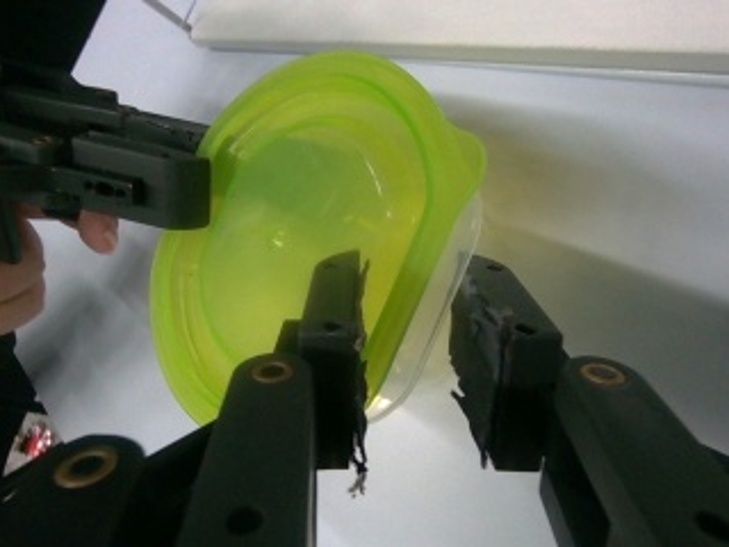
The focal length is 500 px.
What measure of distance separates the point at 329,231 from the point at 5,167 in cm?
9.8

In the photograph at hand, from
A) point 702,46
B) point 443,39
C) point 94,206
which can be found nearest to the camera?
point 702,46

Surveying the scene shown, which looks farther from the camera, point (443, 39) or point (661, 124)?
point (443, 39)

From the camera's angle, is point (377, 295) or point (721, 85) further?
point (721, 85)

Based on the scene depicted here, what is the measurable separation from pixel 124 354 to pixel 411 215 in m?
0.232

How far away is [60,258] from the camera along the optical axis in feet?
1.170

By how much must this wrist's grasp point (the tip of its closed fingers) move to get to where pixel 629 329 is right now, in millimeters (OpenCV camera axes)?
(63, 6, 18)

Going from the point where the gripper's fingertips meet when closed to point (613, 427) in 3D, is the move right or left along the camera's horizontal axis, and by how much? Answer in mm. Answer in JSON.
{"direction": "right", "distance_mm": 23}

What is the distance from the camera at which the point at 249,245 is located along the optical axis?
133 millimetres

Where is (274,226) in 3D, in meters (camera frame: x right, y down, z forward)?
(-0.023, -0.012, 0.126)

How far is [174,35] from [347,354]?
0.349 m

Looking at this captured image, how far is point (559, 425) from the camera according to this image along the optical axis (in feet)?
0.241

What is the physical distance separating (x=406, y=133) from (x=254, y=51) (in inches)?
8.20

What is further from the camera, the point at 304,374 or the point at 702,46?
the point at 702,46

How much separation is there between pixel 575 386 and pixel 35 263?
21.3 cm

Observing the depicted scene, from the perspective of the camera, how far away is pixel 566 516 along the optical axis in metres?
0.070

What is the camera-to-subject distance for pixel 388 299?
0.086m

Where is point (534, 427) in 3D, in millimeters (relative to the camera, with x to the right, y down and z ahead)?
(27, 24, 78)

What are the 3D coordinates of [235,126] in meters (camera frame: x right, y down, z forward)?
(-0.038, -0.043, 0.144)

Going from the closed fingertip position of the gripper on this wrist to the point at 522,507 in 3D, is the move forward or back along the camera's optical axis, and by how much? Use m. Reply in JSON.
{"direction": "forward", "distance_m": 0.022}

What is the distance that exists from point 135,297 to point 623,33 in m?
0.261

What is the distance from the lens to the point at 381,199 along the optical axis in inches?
3.97

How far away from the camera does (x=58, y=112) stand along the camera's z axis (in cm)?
17.4

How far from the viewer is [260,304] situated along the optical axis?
122 mm

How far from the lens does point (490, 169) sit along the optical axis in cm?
16.8

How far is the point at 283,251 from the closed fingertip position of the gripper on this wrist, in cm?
3.2

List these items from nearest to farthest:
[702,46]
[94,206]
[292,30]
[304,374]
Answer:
1. [304,374]
2. [702,46]
3. [94,206]
4. [292,30]
